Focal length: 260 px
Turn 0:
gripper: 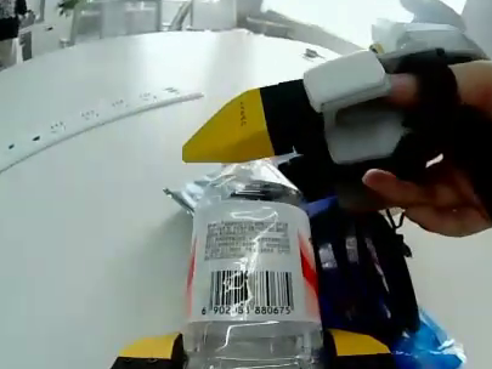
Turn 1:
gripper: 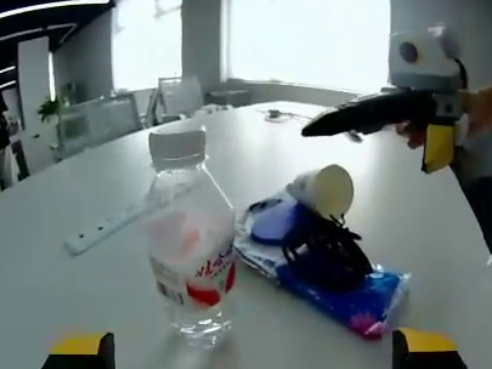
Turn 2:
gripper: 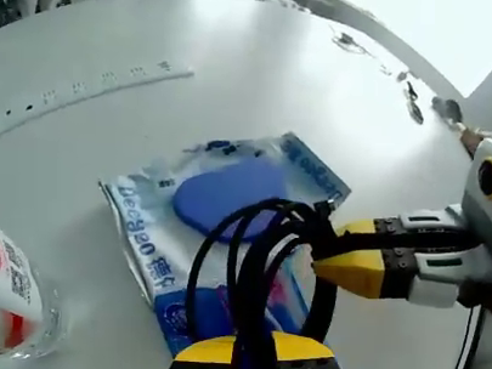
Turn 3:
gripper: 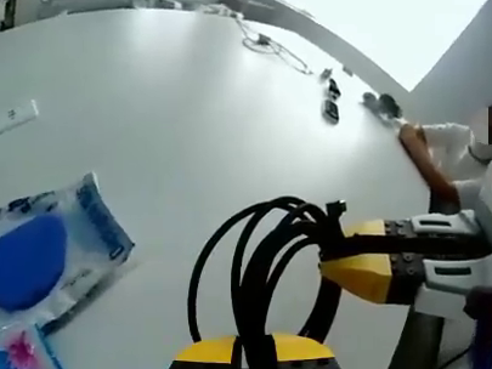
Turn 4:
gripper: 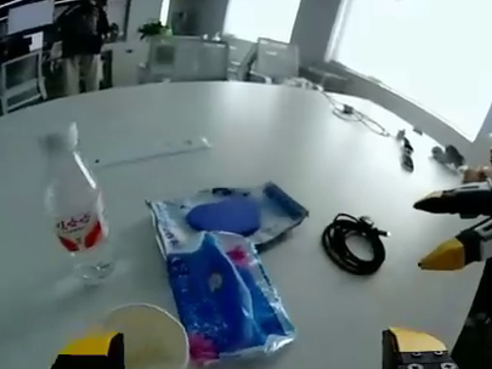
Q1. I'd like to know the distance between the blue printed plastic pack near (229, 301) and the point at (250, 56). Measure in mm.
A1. approx. 2354 millimeters

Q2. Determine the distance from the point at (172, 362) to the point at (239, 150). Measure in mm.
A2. approx. 455 millimeters

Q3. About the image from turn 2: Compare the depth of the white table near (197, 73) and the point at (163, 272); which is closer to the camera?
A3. the point at (163, 272)

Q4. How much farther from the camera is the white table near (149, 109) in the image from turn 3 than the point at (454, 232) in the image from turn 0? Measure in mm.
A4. 255 millimeters

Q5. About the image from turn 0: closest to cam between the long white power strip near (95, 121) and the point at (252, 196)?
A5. the point at (252, 196)

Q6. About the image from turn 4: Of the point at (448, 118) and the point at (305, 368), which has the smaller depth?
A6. the point at (305, 368)

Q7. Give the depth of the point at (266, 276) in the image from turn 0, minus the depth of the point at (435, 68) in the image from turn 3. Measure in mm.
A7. -1275 millimeters

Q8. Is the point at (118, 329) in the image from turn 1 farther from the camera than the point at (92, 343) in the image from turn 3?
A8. yes

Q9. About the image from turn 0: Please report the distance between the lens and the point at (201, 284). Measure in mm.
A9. approx. 85 millimeters

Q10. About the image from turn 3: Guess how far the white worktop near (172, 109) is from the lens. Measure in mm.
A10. approx. 383 millimeters

